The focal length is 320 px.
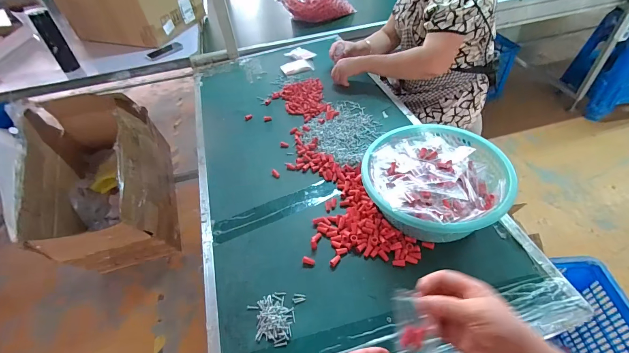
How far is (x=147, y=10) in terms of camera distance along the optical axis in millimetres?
1308

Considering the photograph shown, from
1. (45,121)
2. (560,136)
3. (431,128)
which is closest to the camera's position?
(431,128)

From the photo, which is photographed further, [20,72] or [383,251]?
[20,72]

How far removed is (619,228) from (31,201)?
2492 mm

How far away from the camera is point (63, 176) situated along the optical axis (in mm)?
1400

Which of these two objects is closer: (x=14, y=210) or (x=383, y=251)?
(x=383, y=251)

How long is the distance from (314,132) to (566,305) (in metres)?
0.631

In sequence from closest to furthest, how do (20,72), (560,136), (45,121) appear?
(45,121) → (20,72) → (560,136)

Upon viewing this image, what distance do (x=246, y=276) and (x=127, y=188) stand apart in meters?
0.796

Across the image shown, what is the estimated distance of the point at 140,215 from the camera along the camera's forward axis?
46.78 inches

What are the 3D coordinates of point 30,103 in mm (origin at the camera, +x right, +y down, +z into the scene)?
(-1192, -307, 1327)

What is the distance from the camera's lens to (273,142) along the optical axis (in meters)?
0.870

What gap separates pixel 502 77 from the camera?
6.854 ft

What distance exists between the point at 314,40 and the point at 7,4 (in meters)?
1.848

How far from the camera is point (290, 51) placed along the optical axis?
122.2 cm

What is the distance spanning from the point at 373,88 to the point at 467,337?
823 mm

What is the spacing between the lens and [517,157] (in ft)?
5.750

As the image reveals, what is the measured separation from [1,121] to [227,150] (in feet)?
3.446

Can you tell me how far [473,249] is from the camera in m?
0.586

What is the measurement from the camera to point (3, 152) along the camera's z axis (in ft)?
3.859

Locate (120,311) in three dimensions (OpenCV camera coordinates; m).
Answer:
(-0.886, 0.617, 1.448)

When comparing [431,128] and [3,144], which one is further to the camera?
[3,144]

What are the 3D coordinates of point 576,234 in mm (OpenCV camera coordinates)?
(1154, 255, 1395)
